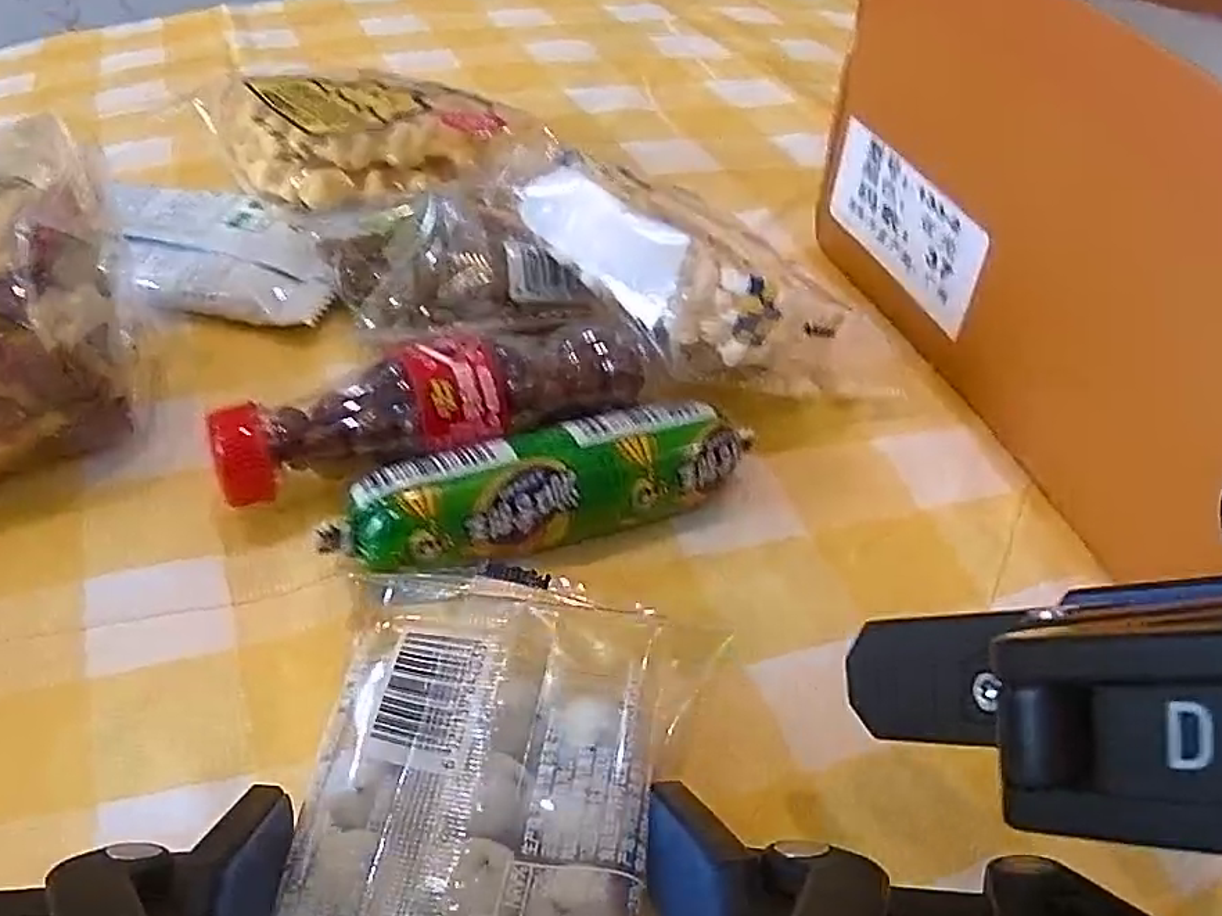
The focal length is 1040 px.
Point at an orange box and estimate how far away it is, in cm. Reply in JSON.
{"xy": [1174, 226], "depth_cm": 17.0}
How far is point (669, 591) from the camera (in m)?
0.207
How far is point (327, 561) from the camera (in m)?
0.210
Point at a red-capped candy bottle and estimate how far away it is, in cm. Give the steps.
Pixel: (450, 388)
Edges: (210, 455), (640, 340)
Apparent span = √((640 − 210)² + (455 − 340)²) = 445 px
Real span ≈ 9.4 cm
Depth = focal length × real span / apparent span = 1040 × 9.4 / 445 = 22.0 cm
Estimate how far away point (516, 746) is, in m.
0.149
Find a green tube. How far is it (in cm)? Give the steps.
Pixel: (589, 477)
Edges: (319, 544), (751, 438)
Apparent span = √((751 − 319)² + (544 − 438)²) = 445 px
Real span ≈ 9.3 cm
Depth = focal length × real span / apparent span = 1040 × 9.3 / 445 = 21.7 cm
